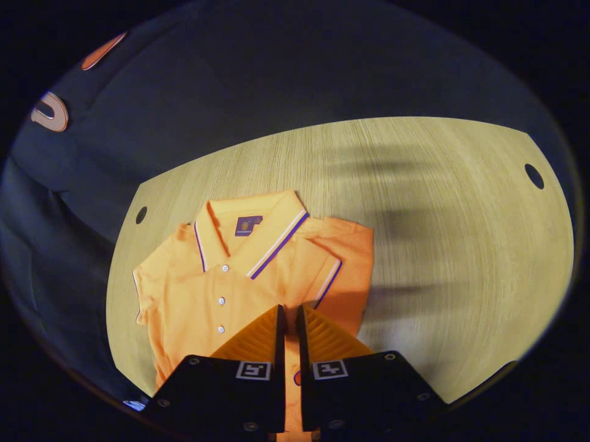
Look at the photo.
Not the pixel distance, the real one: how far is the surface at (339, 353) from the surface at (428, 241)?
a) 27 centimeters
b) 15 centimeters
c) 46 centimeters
b
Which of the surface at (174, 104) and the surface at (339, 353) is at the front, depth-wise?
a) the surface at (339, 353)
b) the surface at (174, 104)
a
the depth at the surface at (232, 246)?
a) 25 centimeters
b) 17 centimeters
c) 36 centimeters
a
